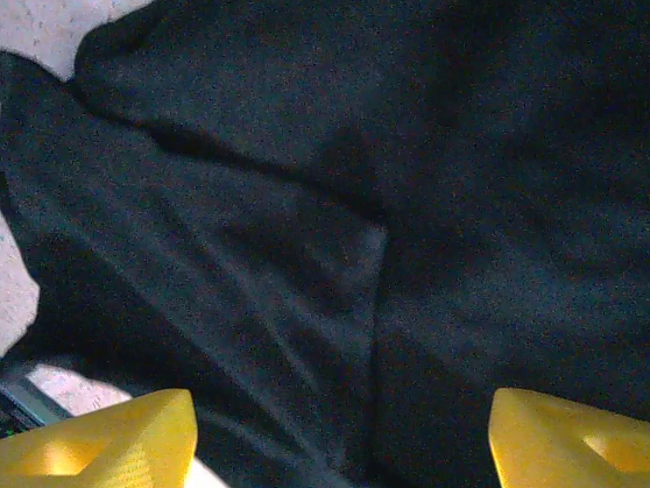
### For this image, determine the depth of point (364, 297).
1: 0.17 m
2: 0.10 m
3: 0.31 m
1

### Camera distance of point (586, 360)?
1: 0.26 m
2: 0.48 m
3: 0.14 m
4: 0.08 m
3

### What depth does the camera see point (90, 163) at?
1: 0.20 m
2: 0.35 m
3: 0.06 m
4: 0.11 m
1

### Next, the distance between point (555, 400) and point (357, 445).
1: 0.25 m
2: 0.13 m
2

